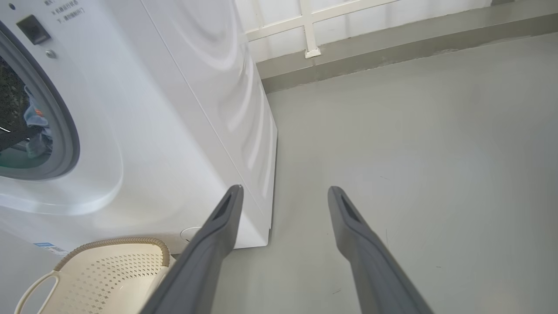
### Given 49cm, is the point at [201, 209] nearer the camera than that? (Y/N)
Y

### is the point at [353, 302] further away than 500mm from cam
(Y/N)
N

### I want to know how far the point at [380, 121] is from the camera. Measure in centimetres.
I'd estimate 62.1cm.

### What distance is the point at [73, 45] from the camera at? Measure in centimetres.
Roughly 17.4cm.

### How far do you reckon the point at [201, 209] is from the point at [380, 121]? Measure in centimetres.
It comes to 54.0cm.

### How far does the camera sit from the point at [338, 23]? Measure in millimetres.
That's 929mm.

